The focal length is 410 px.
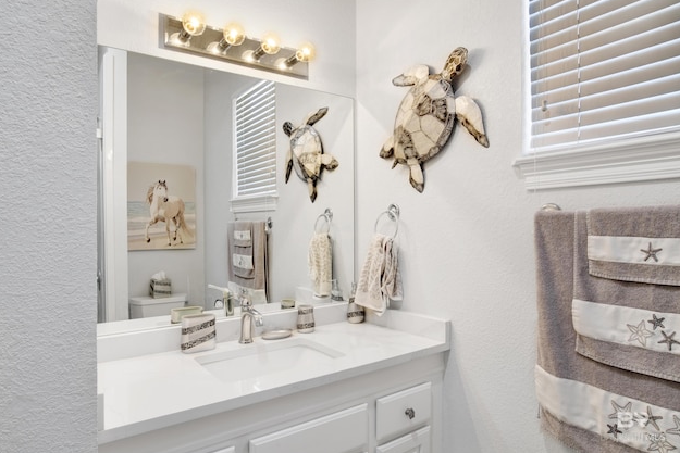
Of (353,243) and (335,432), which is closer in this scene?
(335,432)

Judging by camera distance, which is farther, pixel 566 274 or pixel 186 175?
pixel 186 175

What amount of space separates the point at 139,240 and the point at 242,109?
0.66 meters

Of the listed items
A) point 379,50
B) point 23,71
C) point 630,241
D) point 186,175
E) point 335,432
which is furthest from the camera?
point 379,50

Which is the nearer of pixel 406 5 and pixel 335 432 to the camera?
pixel 335 432

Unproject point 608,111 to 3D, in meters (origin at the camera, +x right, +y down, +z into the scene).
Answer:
(0.77, -0.33, 1.17)

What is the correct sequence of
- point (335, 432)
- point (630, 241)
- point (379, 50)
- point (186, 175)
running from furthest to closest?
1. point (379, 50)
2. point (186, 175)
3. point (335, 432)
4. point (630, 241)

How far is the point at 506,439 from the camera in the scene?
1392 millimetres

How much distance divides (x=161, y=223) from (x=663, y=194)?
156 cm

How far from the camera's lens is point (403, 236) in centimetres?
176

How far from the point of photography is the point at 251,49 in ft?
5.59

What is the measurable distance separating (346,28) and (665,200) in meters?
1.53

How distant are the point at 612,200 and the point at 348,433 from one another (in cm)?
104

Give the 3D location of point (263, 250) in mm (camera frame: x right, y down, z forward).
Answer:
(-327, 103, 1762)

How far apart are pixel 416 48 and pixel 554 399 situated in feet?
4.52

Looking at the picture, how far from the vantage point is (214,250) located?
1.62m

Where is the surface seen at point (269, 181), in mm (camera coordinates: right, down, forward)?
(-309, -195, 1794)

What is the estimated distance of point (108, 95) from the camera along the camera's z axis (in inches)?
55.2

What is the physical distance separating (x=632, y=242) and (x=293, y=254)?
4.13 ft

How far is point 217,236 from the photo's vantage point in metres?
1.63

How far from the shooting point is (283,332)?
1.67 metres

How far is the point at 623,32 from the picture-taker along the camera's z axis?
3.73 ft

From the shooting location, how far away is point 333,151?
1.98 metres
